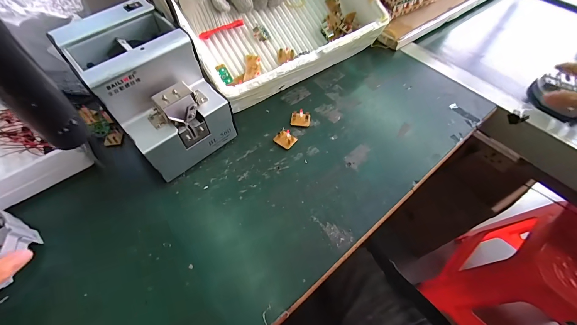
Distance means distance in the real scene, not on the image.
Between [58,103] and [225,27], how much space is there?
297mm

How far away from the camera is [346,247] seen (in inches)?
12.78

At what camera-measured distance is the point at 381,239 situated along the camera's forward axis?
3.752 ft

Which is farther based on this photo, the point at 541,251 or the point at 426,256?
the point at 426,256

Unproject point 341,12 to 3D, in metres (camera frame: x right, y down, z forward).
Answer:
(0.101, -0.285, 0.503)

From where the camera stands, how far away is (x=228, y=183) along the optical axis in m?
0.373

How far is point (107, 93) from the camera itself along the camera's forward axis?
0.289m

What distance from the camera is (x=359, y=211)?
0.349 m

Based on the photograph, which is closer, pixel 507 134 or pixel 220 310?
pixel 220 310

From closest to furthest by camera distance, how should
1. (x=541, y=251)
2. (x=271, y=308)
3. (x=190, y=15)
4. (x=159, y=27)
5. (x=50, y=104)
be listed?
(x=50, y=104) → (x=271, y=308) → (x=159, y=27) → (x=190, y=15) → (x=541, y=251)

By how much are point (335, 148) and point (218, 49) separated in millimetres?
259

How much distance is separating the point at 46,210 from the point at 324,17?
53.0 centimetres

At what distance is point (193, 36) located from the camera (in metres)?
0.377

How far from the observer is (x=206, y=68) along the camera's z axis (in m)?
0.365

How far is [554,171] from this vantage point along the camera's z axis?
1.469ft

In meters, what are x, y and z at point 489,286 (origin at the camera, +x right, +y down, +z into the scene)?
(0.554, 0.340, 0.727)

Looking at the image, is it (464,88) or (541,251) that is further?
(541,251)

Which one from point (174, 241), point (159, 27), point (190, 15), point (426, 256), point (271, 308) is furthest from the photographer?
point (426, 256)

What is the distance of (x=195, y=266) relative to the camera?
315 millimetres

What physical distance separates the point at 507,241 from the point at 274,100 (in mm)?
1053

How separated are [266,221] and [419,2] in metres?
0.525

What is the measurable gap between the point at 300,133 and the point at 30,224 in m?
0.377

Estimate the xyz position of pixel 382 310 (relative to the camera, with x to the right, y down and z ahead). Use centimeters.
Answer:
(17.0, 26.7, 47.7)
